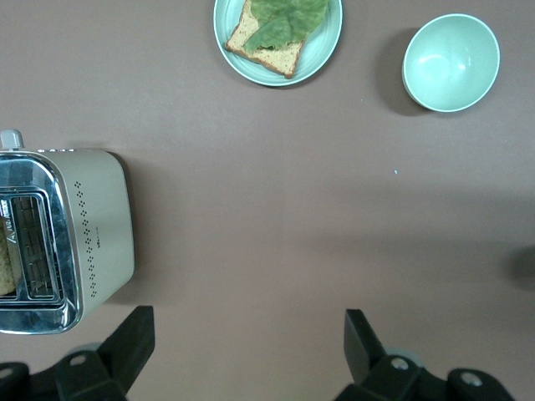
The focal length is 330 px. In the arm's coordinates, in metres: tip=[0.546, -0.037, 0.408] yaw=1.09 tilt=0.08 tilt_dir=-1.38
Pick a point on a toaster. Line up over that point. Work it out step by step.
Toaster: pixel (68, 241)
Spot straight below the gripper: (278, 207)
Gap right in the image ≈ -0.267 m
Gap up in the image ≈ -0.015 m
Image right, in the arm's axes = (cos(yaw), sin(yaw)) = (cos(1.09), sin(1.09)) = (0.462, 0.887)
Image up, in the arm's axes = (-sin(yaw), cos(yaw)) = (-0.887, 0.462)
Move = gap right * image right + gap up * image up = -0.267 * (0.462, 0.887) + (-0.015) * (-0.887, 0.462) = (-0.110, -0.244) m
New position = tip + move = (0.546, -0.037) + (-0.110, -0.244) = (0.436, -0.281) m
Distance to move = sqrt((-0.110)^2 + (-0.244)^2) = 0.268 m
Already lined up (within 0.02 m)? 0.268 >= 0.02, so no
